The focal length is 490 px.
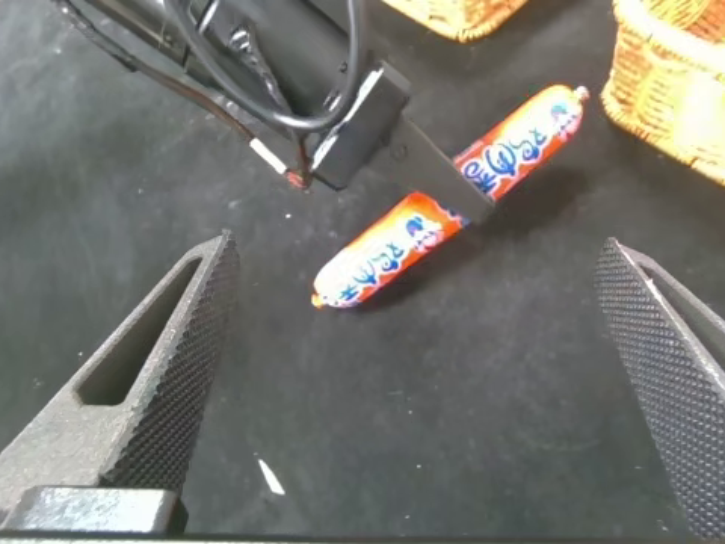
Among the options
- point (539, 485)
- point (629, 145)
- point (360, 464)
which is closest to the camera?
point (539, 485)

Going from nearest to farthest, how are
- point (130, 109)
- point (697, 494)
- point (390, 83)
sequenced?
point (697, 494) < point (390, 83) < point (130, 109)

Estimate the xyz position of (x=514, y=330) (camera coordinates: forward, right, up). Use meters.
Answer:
(0.245, 0.077, -0.029)

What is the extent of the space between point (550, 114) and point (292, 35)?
12.7 centimetres

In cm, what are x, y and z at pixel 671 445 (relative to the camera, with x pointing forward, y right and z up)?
(9.6, 6.3, -3.5)

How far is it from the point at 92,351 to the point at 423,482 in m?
0.24

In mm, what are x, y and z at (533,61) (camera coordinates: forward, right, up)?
(311, 110, 135)

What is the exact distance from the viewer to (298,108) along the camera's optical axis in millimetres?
207

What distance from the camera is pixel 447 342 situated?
9.99 inches

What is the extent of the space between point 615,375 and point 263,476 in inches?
7.15

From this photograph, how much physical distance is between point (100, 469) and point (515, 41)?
13.37 inches

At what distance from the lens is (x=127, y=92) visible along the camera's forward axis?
44.3 centimetres

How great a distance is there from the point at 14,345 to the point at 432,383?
30.6 centimetres

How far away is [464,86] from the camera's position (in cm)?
32.1

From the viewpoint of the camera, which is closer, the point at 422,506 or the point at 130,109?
the point at 422,506

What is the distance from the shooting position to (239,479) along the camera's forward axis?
0.26 metres

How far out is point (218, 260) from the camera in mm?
120

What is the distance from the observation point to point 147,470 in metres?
0.08

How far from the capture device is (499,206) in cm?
27.7

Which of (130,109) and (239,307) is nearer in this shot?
(239,307)

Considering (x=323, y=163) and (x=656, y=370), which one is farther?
(x=323, y=163)

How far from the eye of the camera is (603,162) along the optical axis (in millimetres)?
266

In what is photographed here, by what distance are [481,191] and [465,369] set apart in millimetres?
89
